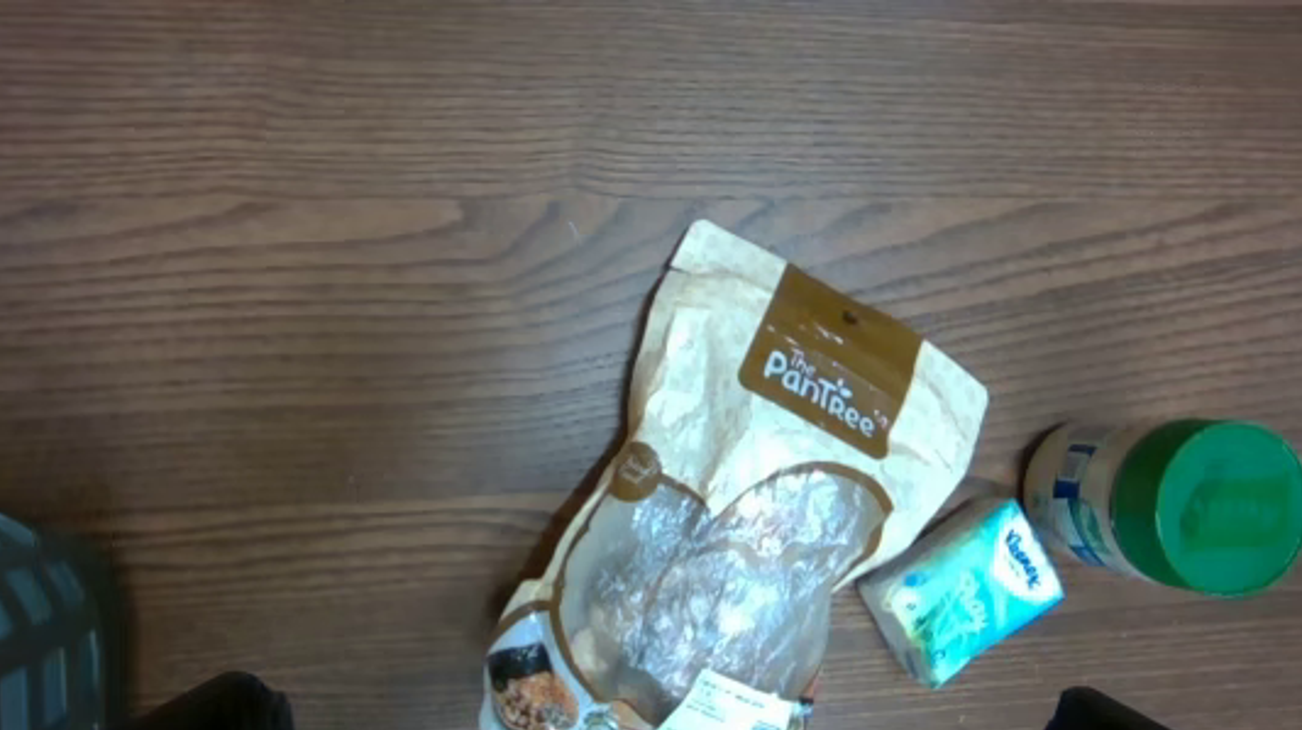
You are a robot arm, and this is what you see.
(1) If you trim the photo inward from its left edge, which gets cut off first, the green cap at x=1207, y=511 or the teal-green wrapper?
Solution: the teal-green wrapper
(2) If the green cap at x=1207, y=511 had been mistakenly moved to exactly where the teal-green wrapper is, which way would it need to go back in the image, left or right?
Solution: right
